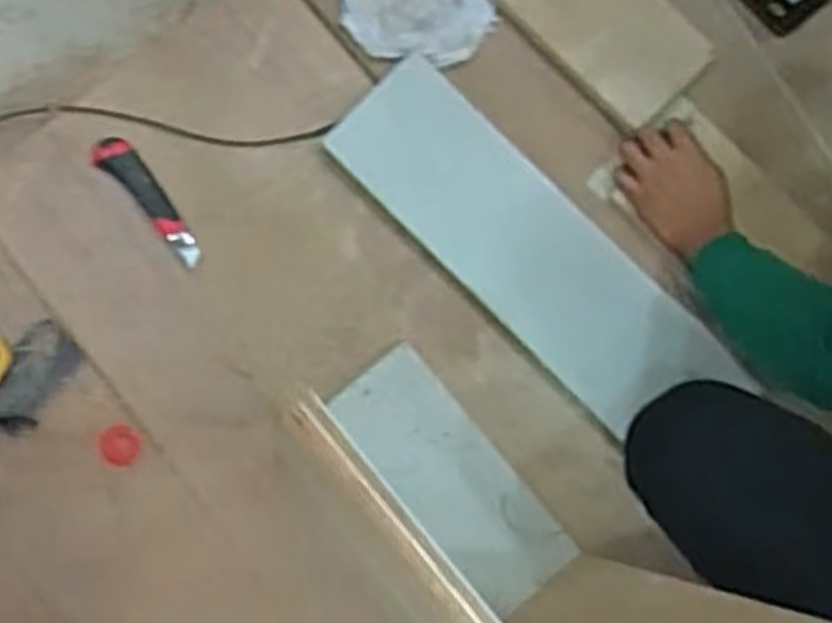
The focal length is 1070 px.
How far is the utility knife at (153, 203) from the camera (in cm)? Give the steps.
Edges: (98, 142), (201, 258)
Physical size parallel to the image plane ≈ 17.2 cm
Apparent size = √((201 − 98)² + (258 − 142)²) = 155 px
Distance = focal length × physical size ÷ apparent size = 1070 × 17.2 ÷ 155 = 118.7 cm
